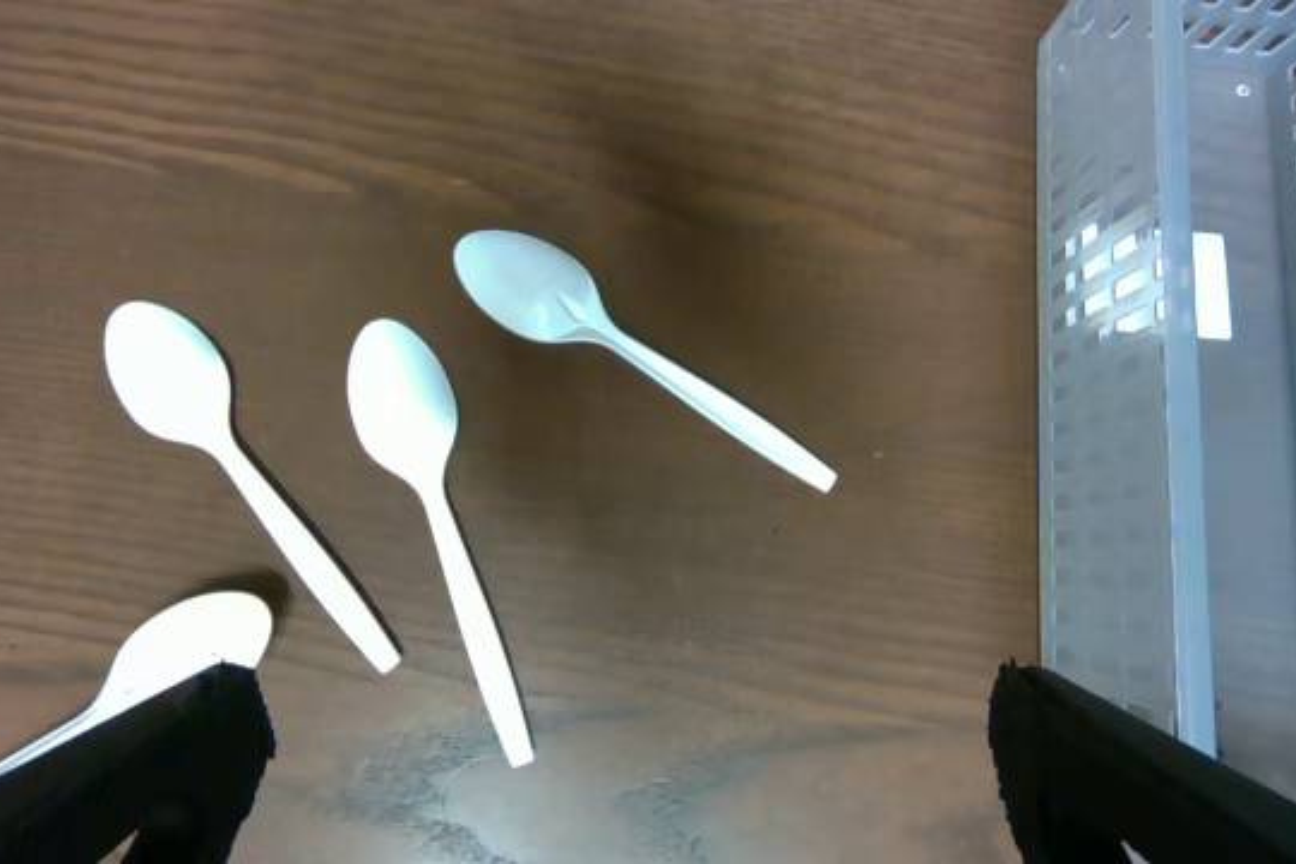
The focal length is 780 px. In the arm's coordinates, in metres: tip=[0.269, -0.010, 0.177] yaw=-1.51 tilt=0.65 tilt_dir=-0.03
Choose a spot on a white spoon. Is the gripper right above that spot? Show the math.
White spoon: pixel (404, 406)
Where the gripper would land: (580, 627)
Offset right in the picture ~ -0.065 m
Offset up in the picture ~ 0.078 m
Picture right, in the arm's axes = (cos(yaw), sin(yaw)) = (cos(-1.51), sin(-1.51)) = (0.061, -0.998)
Picture up, in the arm's axes = (-sin(yaw), cos(yaw)) = (0.998, 0.061)
Move = offset right * picture right + offset up * picture up = -0.065 * (0.061, -0.998) + 0.078 * (0.998, 0.061) = (0.074, 0.070) m
New position = tip + move = (0.269, -0.010) + (0.074, 0.070) = (0.343, 0.060) m
Distance to move = sqrt(0.074**2 + 0.070**2) = 0.102 m
Lined up (within 0.02 m)? 0.102 >= 0.02, so no
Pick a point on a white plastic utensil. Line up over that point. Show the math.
White plastic utensil: pixel (169, 373)
Where the gripper would land: (580, 627)
Offset right in the picture ~ -0.152 m
Offset up in the picture ~ 0.090 m
Picture right, in the arm's axes = (cos(yaw), sin(yaw)) = (cos(-1.51), sin(-1.51)) = (0.061, -0.998)
Picture up, in the arm's axes = (-sin(yaw), cos(yaw)) = (0.998, 0.061)
Move = offset right * picture right + offset up * picture up = -0.152 * (0.061, -0.998) + 0.090 * (0.998, 0.061) = (0.081, 0.157) m
New position = tip + move = (0.269, -0.010) + (0.081, 0.157) = (0.350, 0.147) m
Distance to move = sqrt(0.081**2 + 0.157**2) = 0.177 m
Lined up before the move (within 0.02 m)? 0.177 >= 0.02, so no
